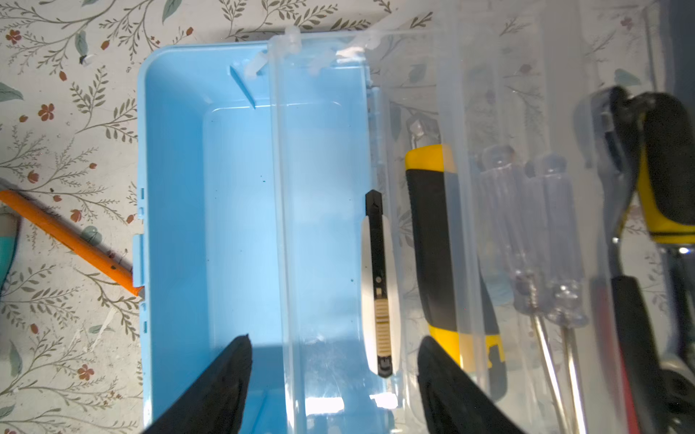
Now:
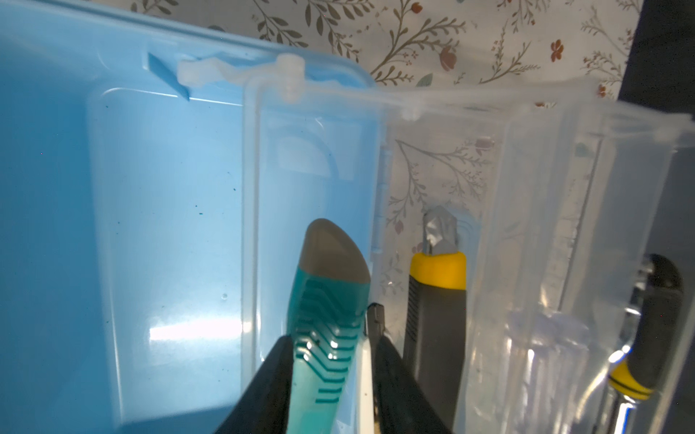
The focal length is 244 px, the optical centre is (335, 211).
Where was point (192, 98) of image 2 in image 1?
[257, 106]
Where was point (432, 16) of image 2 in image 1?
[418, 16]
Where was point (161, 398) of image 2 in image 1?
[239, 328]
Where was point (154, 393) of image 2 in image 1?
[235, 324]
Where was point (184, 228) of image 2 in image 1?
[253, 192]
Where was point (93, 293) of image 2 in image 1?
[201, 235]
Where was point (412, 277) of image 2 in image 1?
[406, 169]
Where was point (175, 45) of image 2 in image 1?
[241, 54]
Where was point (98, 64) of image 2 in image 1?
[208, 88]
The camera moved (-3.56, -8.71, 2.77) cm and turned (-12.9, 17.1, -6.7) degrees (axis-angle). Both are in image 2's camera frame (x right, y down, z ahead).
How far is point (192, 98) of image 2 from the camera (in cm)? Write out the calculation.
Match in image 1: (257, 106)
Lens distortion: small
Without the rotation = (257, 106) rotated by (12.9, -17.1, 6.7) degrees = (166, -11)
Disparity in y = -11 - 98 = -109 px
Pixels from centre = -11 - 211 = -222 px
Depth = (focal length × move down - pixels from centre × move ahead) / disparity = (244 × (-8.71) - (-222) × 2.77) / (-109) = (-2125.24 - (-614.94)) / (-109) = -1510.3 / (-109) = 13.9 cm
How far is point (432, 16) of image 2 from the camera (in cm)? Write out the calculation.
Match in image 1: (418, 16)
Lens distortion: small, but non-square pixels can throw off triangulation
Depth by eye ≈ 18.4 cm
